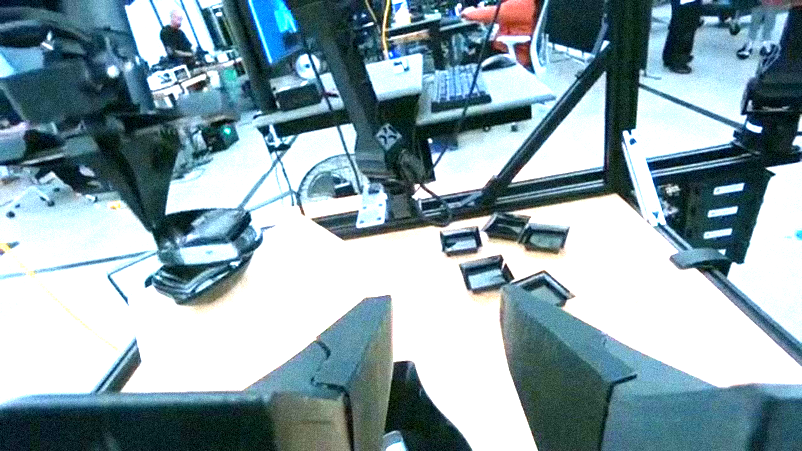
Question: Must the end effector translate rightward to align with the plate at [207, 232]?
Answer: No.

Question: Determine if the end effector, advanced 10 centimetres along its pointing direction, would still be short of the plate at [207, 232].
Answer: Yes.

